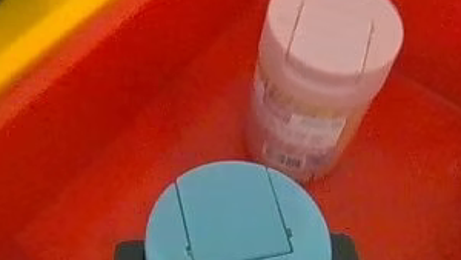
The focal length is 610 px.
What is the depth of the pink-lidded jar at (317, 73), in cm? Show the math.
Actual size ≈ 4.6 cm
Edges: (259, 44), (371, 101)
Apparent size = sqrt((371 - 259)^2 + (101 - 44)^2) = 126 px
Depth = focal length * actual size / apparent size = 610 * 4.6 / 126 = 22.3 cm
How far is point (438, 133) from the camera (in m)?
0.29
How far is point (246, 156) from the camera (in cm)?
27.9
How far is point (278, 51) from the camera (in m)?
0.21
